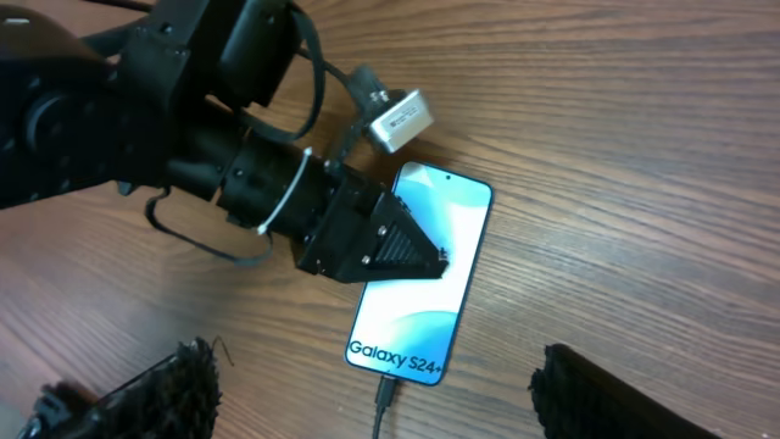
* **the phone ahead of fingertips along the gripper's axis:** 16.9 cm.
* **the phone horizontal offset from tool tip:** 1.5 cm to the right.
